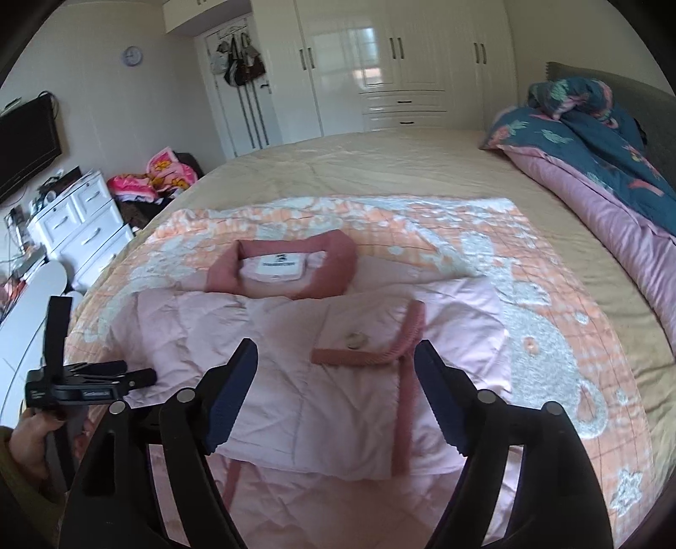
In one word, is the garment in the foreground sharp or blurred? Sharp
depth of the beige bed @ <402, 169>
Tell me briefly. The camera is separated from the beige bed @ <402, 169> by 29.6in.
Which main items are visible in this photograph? A quilted garment, a bed with bedding, a wardrobe, a chest of drawers, a wall clock, a screen, hanging bags and black grippers are visible.
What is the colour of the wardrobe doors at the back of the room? White
Calculate the distance from the jacket @ <296, 393> to the beige bed @ <402, 169>. Use a full sentence. Taking depth into account, the jacket @ <296, 393> and the beige bed @ <402, 169> are 29.4in apart.
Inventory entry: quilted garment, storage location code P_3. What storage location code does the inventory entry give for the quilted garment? P_3
